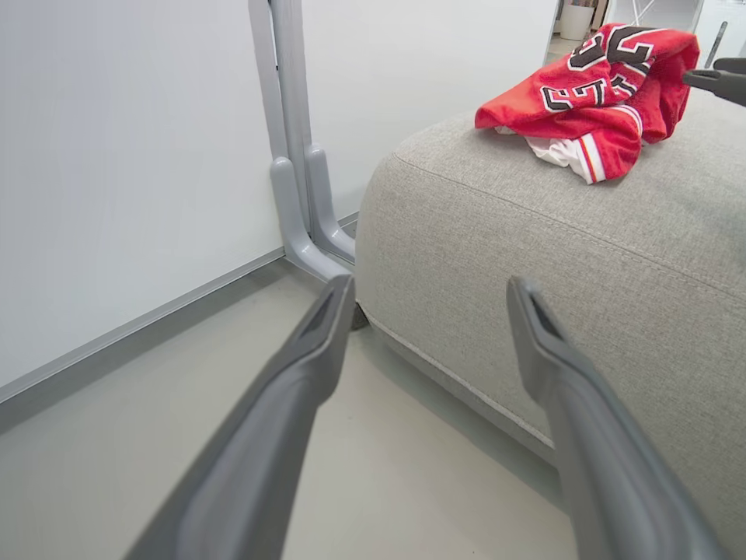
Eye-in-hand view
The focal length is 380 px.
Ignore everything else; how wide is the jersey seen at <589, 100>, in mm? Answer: It's about 161 millimetres across.
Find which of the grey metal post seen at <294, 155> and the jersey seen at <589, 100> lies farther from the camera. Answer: The grey metal post, it's more distant.
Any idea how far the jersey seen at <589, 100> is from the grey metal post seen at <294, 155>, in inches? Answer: That's roughly 17 inches.
